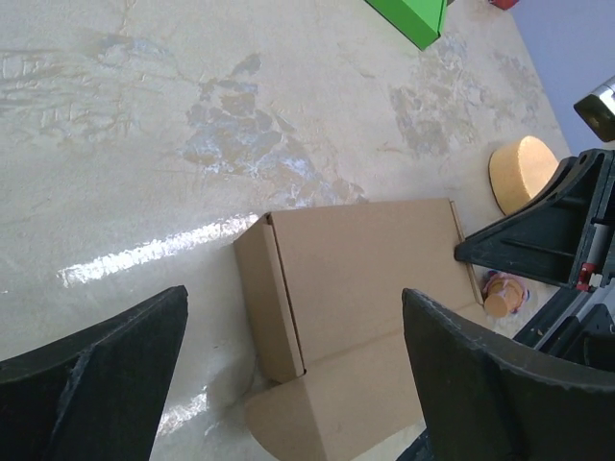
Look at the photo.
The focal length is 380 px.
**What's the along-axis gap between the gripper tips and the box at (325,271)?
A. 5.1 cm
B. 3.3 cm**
A. 5.1 cm

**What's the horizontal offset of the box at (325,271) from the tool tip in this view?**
right: 1.5 cm

